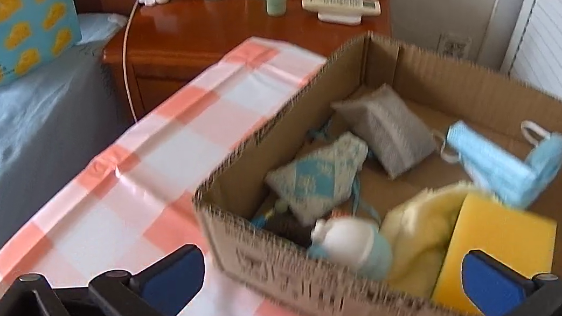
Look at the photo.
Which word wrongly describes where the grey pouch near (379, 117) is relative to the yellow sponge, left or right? right
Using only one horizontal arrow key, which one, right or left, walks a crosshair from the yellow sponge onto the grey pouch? left
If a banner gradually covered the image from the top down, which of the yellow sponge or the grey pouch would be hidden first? the grey pouch
